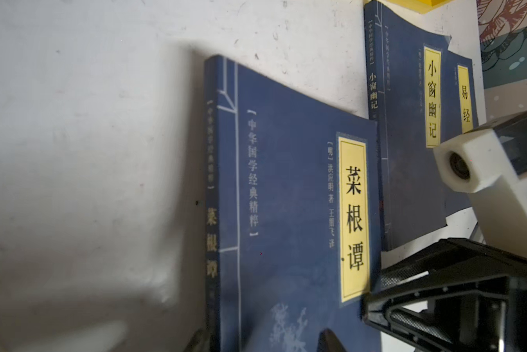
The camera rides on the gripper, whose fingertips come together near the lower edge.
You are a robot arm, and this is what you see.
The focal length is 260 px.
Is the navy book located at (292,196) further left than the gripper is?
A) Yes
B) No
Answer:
B)
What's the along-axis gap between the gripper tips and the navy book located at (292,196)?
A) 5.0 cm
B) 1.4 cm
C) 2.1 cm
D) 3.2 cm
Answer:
A)
